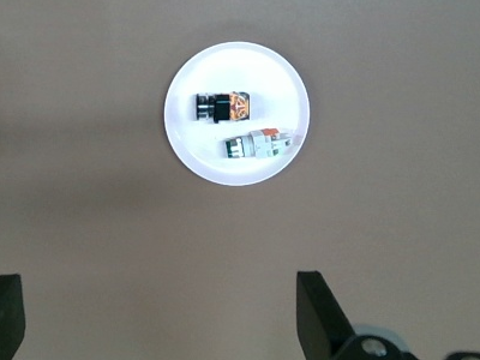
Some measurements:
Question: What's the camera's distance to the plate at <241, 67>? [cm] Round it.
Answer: approx. 60 centimeters

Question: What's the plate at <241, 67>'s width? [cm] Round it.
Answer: approx. 19 centimeters

